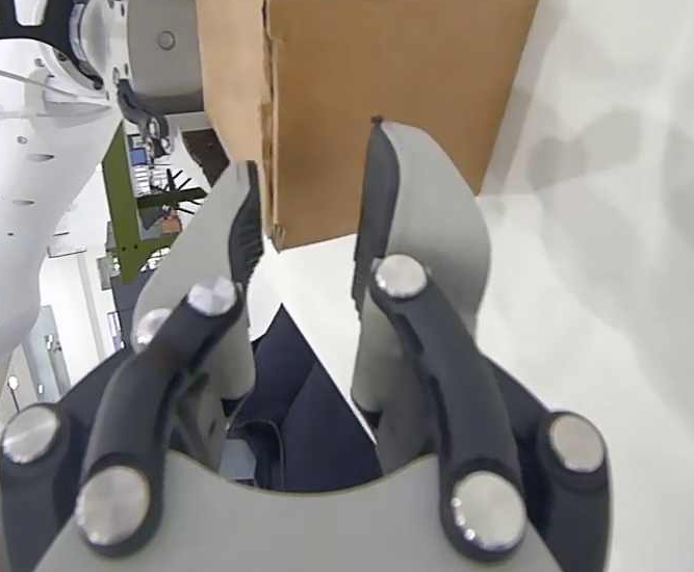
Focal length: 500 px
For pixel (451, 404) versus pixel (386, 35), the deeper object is pixel (386, 35).
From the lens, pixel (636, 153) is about 11.5 cm away.
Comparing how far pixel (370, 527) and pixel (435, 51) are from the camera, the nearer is pixel (370, 527).
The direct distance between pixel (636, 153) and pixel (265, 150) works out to 9.1 cm.
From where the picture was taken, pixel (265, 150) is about 12.5 cm away.
